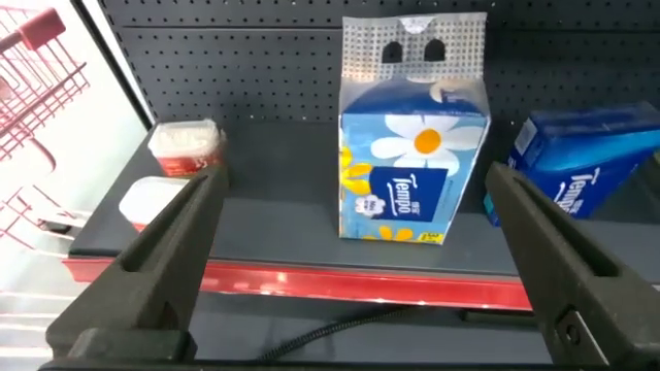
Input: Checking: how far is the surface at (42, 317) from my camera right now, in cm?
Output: 88.4
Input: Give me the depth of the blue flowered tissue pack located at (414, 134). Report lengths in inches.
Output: 12.4
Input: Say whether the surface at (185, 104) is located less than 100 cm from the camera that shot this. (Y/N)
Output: Y
